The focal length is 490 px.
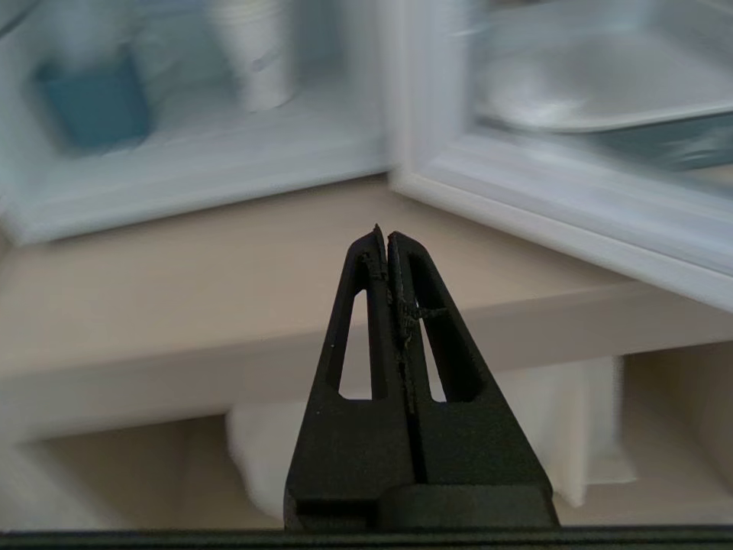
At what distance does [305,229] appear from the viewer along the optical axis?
1.434 feet

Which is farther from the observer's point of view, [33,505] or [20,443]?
[33,505]

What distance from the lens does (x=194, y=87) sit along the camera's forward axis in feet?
1.787

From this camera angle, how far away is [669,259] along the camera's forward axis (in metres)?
0.311

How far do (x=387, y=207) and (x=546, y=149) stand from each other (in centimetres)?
14.3

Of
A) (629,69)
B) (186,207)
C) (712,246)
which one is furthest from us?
(629,69)

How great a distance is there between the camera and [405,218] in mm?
437

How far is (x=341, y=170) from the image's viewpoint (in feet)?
1.489

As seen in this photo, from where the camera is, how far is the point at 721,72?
55.6 centimetres

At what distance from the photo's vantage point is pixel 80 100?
428 millimetres

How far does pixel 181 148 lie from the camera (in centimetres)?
45.8

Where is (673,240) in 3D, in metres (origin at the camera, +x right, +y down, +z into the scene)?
(0.184, -0.021, 0.306)

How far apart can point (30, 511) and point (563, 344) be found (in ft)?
2.403

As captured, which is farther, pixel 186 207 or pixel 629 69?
pixel 629 69

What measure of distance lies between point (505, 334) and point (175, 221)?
31.0 centimetres

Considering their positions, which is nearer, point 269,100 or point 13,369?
point 13,369

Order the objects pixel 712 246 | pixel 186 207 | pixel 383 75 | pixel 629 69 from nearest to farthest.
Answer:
1. pixel 712 246
2. pixel 383 75
3. pixel 186 207
4. pixel 629 69

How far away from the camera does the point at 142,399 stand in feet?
1.291

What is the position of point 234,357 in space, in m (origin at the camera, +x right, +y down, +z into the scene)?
(-0.098, 0.061, 0.365)

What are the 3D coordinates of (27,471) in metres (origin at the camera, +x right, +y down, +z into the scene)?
(-0.327, 0.190, 0.464)

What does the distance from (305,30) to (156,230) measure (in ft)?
0.945

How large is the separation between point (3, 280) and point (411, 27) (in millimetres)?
400

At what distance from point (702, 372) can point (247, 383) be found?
0.685 metres
